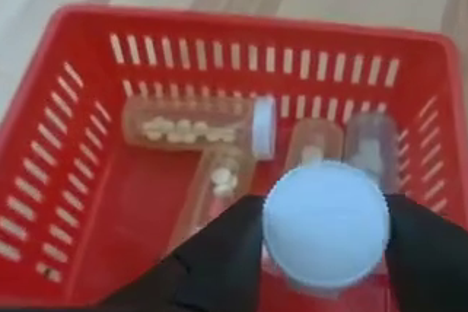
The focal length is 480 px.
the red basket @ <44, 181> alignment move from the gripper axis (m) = 0.096 left, then 0.022 down
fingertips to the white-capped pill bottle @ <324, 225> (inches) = 0.6
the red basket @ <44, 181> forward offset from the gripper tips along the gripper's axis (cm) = 5.9
